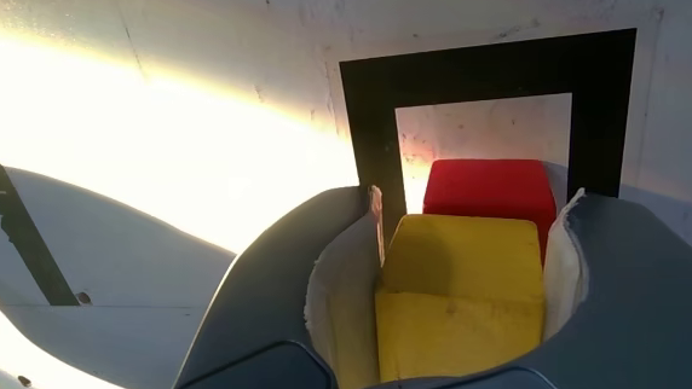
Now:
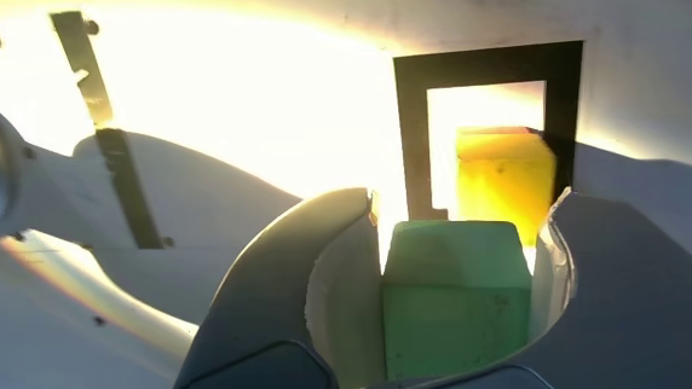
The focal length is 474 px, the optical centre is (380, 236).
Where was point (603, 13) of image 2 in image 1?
out of view
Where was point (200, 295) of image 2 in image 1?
[131, 358]
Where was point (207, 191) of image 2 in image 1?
[118, 240]
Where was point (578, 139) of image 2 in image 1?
[624, 179]
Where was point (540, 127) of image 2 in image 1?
[562, 161]
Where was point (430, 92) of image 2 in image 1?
[399, 112]
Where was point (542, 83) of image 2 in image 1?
[567, 98]
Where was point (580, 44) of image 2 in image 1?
[630, 34]
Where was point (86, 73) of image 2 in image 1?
out of view
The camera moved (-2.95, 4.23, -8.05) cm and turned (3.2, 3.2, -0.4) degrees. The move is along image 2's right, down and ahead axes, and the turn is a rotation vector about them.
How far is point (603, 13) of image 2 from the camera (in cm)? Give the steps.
Match in image 1: out of view, so can't triangulate
Depth by eye ~ 23.0 cm
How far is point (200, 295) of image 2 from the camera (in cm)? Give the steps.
Match in image 1: (131, 358)
Lens distortion: small
Without the rotation = (131, 358) rotated by (-3.2, -3.2, 0.4) degrees = (91, 389)
Parallax in x = 91 - 200 = -109 px
Pixels from centre = 91 - 380 = -289 px
Depth = (focal length * move right - pixels from centre * move ahead) / parallax = (474 * (-2.95) - (-289) * (-8.05)) / (-109) = (-1398.3 - 2326.45) / (-109) = -3724.75 / (-109) = 34.2 cm
